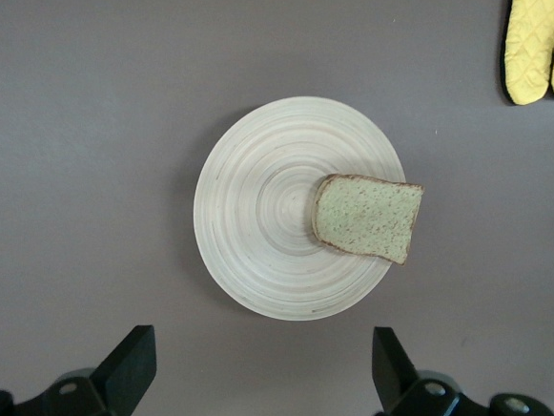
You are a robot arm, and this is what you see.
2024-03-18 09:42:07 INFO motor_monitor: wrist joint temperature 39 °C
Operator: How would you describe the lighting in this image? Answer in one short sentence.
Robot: The lighting is soft and somewhat dim, with faint shadows.
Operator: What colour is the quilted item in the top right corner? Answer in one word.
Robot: Yellow
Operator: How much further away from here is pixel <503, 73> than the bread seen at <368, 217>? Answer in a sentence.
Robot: It's 82 millimeters farther away.
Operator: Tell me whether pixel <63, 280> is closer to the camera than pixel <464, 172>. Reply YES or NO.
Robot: YES
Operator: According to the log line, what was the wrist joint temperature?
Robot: 39 °C
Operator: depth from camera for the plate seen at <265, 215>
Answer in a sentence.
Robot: The camera is 505 millimeters from the plate seen at <265, 215>.
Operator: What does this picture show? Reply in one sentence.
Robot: A slice of bread rests on a round, pale plate on a grey surface, with part of a yellow quilted item in the top right corner and two black gripper fingers at the bottom.
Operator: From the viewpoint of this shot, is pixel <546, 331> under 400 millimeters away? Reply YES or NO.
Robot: NO
